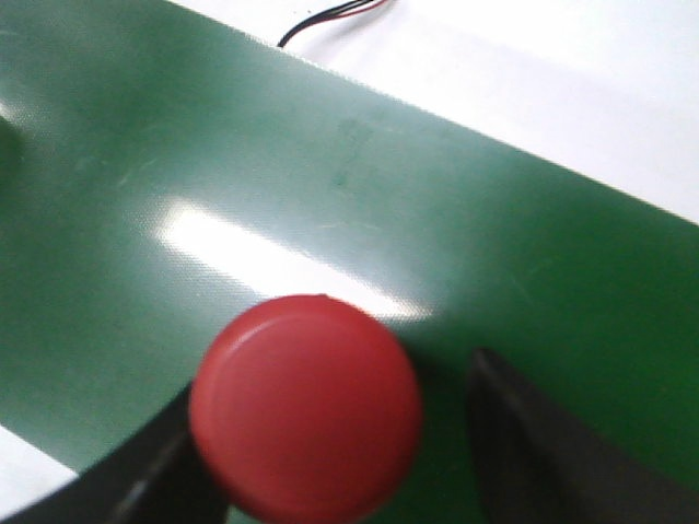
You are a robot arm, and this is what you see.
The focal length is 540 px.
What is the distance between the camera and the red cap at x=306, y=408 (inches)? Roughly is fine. Somewhere near 3 inches.
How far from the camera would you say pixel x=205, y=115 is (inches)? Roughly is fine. Pixel x=205, y=115 sits about 7 inches away.
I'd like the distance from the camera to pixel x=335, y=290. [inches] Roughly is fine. It's 7 inches away.
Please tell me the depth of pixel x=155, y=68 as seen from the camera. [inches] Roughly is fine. Maybe 7 inches.
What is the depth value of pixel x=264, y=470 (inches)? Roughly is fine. It's 3 inches away.
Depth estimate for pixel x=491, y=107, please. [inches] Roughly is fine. It's roughly 10 inches from the lens.
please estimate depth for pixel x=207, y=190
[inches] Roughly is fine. The depth is 7 inches.
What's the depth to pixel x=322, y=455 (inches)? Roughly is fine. It's 3 inches away.
